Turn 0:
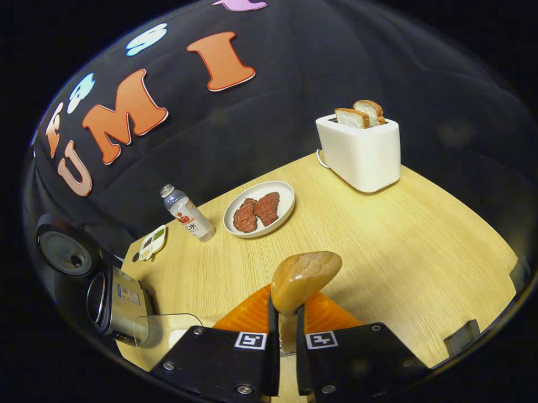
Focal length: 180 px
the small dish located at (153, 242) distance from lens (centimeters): 56.5
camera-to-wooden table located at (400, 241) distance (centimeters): 23.1
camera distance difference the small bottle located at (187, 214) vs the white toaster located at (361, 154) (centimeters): 12.0
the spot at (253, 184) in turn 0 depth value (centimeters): 61.6
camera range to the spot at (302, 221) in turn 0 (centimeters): 37.5
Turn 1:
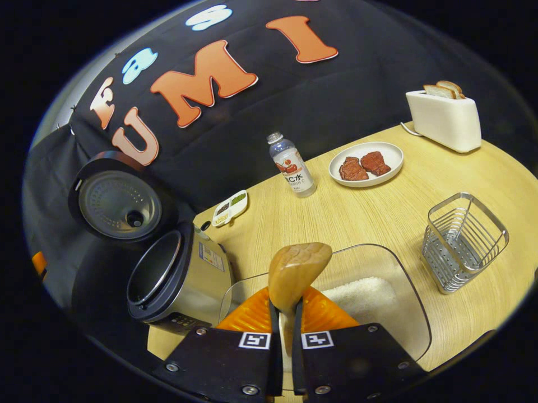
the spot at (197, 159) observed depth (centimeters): 67.4
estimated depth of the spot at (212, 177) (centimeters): 72.9
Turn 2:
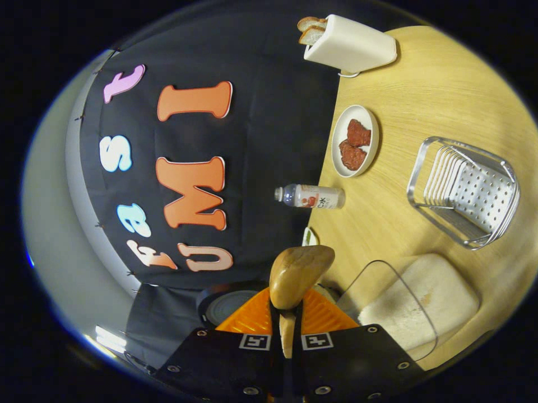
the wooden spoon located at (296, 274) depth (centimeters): 9.3
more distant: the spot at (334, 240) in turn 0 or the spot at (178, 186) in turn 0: spot at (178, 186) in turn 0
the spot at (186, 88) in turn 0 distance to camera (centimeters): 42.4
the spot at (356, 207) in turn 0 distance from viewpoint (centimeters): 33.8
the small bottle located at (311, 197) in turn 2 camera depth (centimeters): 43.1
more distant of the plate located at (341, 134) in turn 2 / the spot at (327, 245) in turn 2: spot at (327, 245) in turn 2
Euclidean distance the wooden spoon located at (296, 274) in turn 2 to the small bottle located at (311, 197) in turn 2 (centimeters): 35.4
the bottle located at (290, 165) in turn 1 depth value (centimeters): 39.4
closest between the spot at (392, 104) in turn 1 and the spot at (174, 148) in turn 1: spot at (392, 104) in turn 1
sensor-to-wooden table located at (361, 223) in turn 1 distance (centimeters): 28.8
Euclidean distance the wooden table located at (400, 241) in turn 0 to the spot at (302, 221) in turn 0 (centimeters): 20.4
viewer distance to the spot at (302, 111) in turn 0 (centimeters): 55.3
